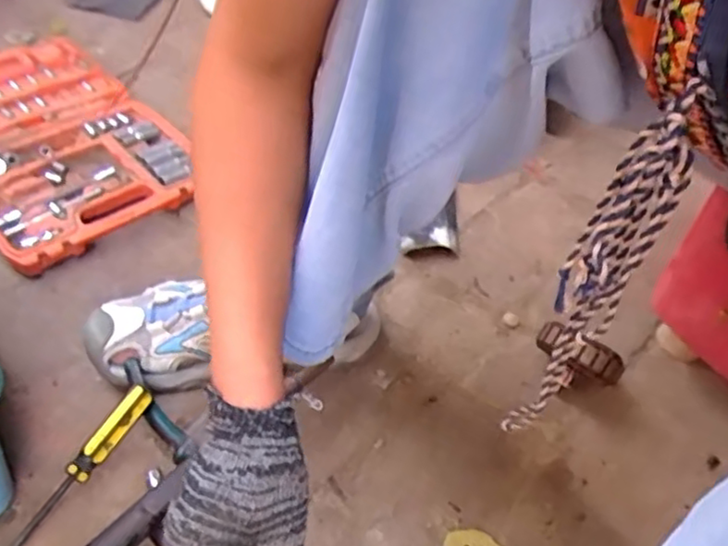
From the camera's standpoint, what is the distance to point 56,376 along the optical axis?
1.903ft

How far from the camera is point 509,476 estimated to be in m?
0.58

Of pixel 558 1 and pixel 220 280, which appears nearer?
pixel 558 1

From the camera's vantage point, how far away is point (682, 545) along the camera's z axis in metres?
0.32

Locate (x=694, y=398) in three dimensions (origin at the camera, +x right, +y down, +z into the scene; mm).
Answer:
(320, 123, 666)

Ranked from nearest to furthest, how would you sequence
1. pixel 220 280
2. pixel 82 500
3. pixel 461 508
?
pixel 220 280, pixel 82 500, pixel 461 508

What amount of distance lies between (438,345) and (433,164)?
33.5 cm

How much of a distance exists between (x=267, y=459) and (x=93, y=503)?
23.0 centimetres

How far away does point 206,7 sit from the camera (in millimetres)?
1075

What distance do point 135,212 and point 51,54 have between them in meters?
0.36

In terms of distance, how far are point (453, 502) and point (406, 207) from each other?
0.28m

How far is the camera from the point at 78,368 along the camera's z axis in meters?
0.59

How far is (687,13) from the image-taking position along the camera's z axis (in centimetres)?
23.1

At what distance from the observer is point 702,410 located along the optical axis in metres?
0.66

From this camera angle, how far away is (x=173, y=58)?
968 millimetres

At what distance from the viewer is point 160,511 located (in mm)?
465

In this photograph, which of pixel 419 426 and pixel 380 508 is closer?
pixel 380 508

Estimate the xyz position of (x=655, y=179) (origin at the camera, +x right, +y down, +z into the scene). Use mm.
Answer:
(108, -35, 254)

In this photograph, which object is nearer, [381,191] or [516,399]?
[381,191]

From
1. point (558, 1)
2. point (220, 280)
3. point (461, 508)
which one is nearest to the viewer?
point (558, 1)

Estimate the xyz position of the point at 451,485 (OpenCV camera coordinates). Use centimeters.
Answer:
(7.4, 18.2, 56.9)

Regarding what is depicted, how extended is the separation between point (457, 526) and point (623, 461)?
0.562 ft

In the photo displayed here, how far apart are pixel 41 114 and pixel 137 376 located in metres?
0.44
